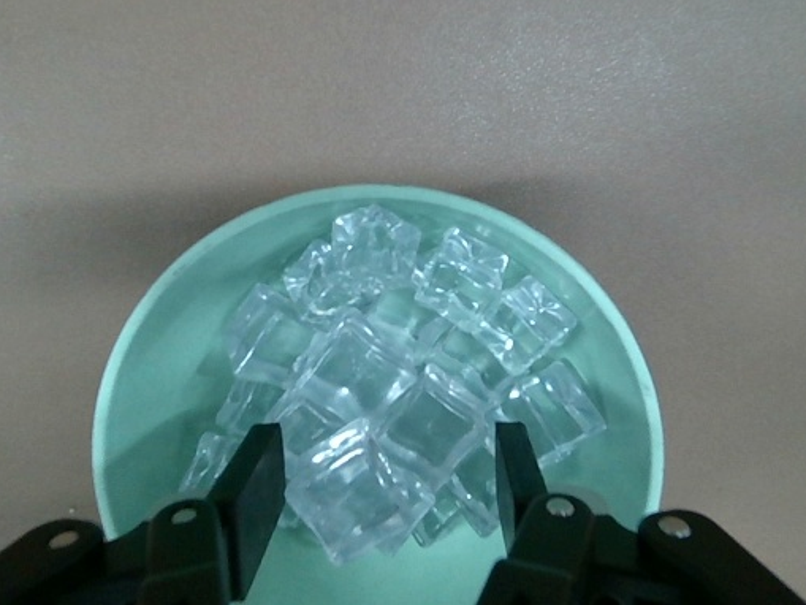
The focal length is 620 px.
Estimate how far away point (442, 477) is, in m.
0.166
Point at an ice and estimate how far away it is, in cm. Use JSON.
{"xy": [358, 504], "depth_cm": 16.4}
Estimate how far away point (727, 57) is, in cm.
18.2
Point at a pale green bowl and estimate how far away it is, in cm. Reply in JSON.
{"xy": [165, 380], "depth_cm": 15.6}
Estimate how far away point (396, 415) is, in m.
0.167
